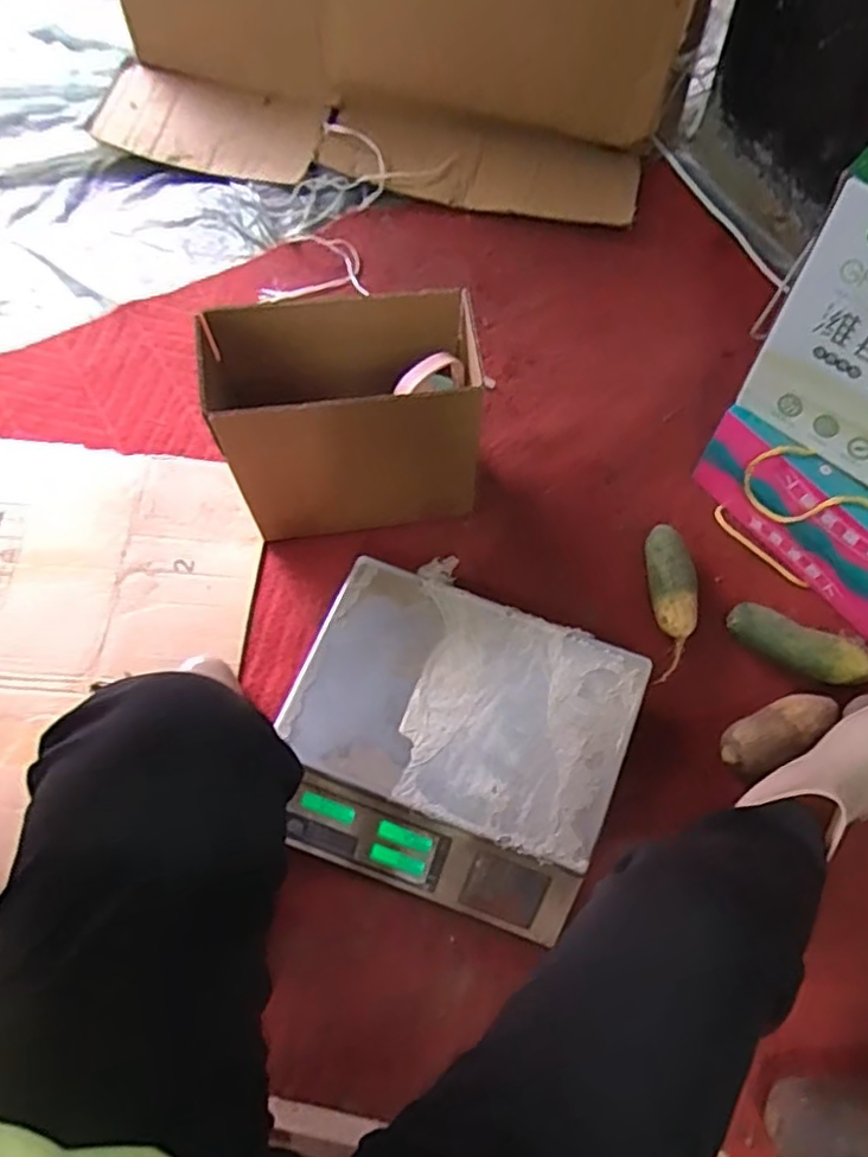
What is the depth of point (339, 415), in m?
0.719
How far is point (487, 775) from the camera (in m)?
0.683
